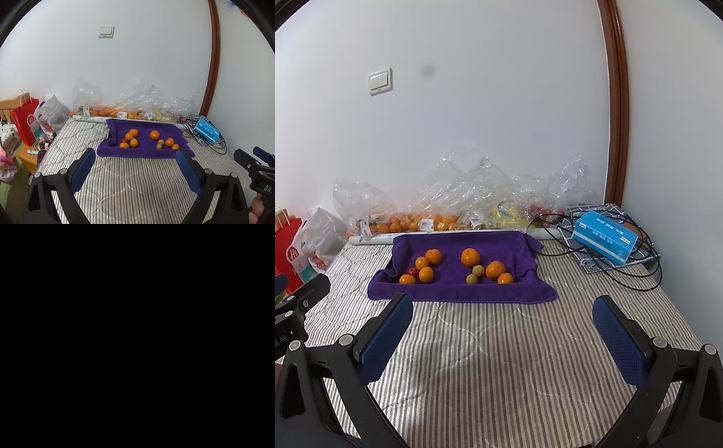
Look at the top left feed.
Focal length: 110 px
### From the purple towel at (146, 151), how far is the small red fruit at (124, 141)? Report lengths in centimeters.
around 10.2cm

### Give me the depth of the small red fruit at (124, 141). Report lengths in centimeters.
around 41.8cm

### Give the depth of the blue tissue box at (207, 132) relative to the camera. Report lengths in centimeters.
around 48.7cm

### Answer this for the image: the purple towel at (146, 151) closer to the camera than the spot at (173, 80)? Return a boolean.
true

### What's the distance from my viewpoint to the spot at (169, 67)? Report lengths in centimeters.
around 59.6cm

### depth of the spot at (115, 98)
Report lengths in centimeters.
around 63.2cm

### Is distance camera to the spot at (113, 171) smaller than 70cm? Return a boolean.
true

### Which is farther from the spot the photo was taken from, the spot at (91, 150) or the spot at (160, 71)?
the spot at (160, 71)

